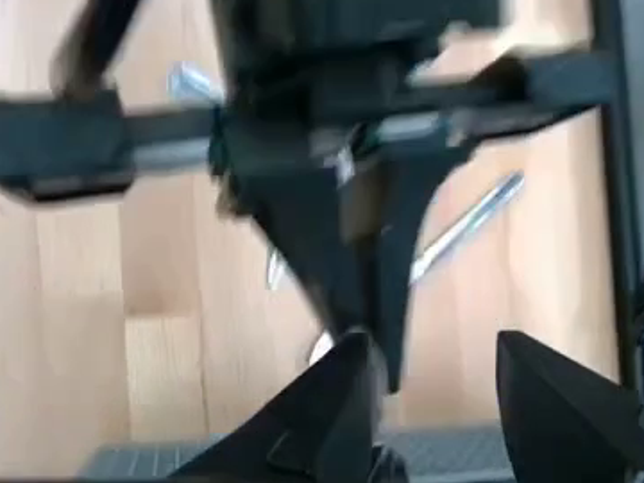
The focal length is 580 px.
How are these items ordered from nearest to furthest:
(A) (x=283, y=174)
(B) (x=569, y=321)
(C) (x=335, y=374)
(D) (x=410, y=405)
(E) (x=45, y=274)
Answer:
1. (C) (x=335, y=374)
2. (A) (x=283, y=174)
3. (E) (x=45, y=274)
4. (D) (x=410, y=405)
5. (B) (x=569, y=321)

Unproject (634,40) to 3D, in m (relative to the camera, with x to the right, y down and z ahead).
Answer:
(0.856, -0.552, 1.530)

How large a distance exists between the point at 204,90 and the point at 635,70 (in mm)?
1502

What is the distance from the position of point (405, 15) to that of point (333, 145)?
0.184 ft

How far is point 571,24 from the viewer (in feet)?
1.57

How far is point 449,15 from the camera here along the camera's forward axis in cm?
11.8

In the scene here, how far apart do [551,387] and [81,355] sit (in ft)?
1.15

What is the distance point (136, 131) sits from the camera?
6.42 inches

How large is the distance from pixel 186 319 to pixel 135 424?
0.239 feet

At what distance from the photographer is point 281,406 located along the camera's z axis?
0.07m

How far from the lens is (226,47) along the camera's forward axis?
165 millimetres

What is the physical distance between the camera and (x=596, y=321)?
462mm

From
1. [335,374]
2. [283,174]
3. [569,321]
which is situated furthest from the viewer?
[569,321]

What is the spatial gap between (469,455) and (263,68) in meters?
0.26

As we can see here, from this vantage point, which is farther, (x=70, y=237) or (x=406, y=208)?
(x=70, y=237)

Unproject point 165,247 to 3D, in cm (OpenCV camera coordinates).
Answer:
(-10.0, 0.4, 38.9)

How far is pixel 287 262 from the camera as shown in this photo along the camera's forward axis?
0.563 feet

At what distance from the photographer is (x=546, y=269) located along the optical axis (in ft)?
1.49

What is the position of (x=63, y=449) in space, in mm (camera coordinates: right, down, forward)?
(-157, 128, 365)

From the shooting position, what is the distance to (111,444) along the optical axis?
1.218 ft

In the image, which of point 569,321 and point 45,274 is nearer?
point 45,274

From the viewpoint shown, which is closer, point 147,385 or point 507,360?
point 507,360

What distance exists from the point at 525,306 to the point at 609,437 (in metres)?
0.41
